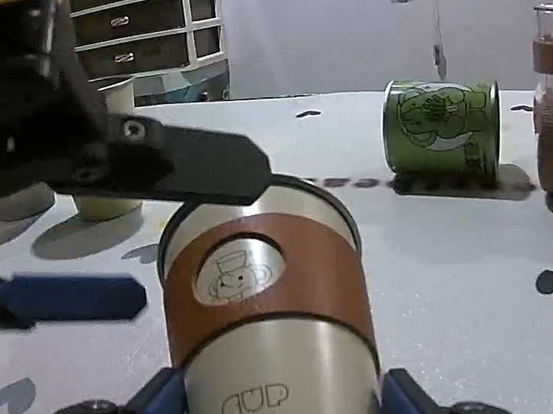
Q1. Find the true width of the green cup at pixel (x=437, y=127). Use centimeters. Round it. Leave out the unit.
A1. 8

